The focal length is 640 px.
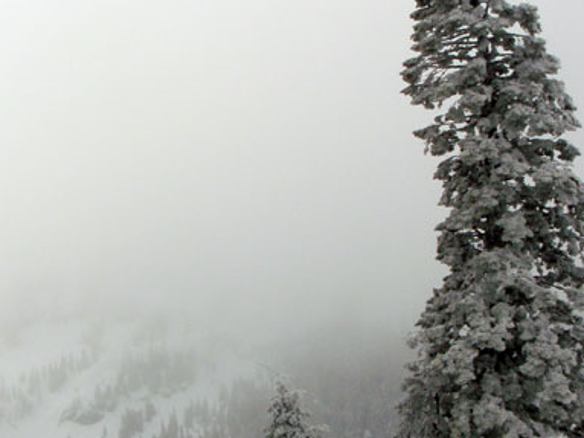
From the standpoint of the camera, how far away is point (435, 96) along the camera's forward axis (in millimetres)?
11445

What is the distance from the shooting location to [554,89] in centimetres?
1143

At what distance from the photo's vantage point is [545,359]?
10.1m

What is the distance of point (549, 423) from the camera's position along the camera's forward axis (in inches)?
427

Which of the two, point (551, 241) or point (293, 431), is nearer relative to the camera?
point (551, 241)

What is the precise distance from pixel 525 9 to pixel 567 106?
5.91 feet

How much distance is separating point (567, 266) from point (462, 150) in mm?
2719

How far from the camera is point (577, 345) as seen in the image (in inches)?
440

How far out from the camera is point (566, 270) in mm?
11328

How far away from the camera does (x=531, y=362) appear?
10.1 metres

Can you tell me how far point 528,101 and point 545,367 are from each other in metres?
4.40

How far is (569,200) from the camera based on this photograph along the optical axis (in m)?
10.9

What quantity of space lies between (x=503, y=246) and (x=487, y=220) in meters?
0.60

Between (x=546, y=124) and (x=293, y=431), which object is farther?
(x=293, y=431)

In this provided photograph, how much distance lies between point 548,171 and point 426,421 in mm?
4734

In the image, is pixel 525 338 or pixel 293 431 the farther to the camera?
pixel 293 431

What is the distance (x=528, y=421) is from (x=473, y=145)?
467 centimetres

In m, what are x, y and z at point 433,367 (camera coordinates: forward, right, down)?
(10.49, 2.30, 2.45)

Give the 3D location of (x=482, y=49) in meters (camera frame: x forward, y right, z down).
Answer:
(11.67, 3.24, -2.85)

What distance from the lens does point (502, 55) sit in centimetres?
1180

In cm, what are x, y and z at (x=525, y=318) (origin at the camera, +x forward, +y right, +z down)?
(1066, 378, 166)
